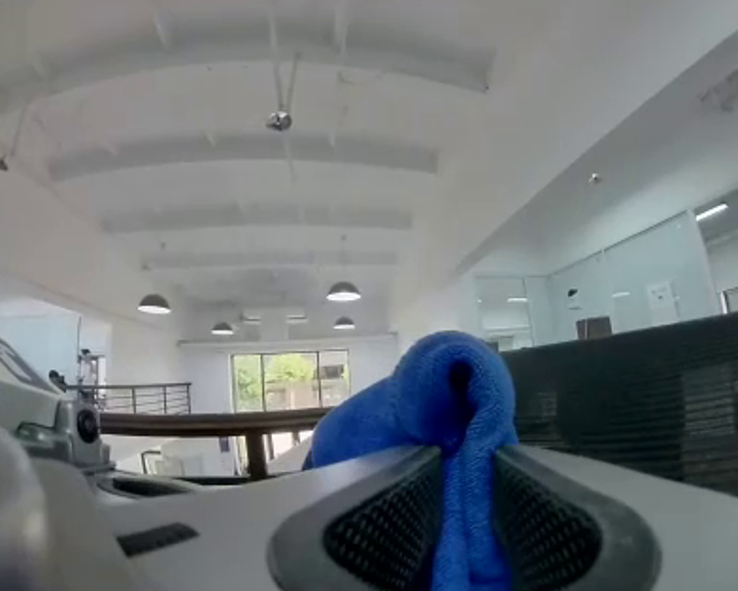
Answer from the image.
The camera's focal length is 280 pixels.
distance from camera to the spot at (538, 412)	11.8 cm.
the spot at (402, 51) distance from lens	209.4 cm.
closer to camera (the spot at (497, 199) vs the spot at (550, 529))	The spot at (550, 529).
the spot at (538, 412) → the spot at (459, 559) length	7.9 cm.
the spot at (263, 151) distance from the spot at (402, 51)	201.6 cm.
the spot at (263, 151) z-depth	339.6 cm.
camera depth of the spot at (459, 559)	7.8 cm.
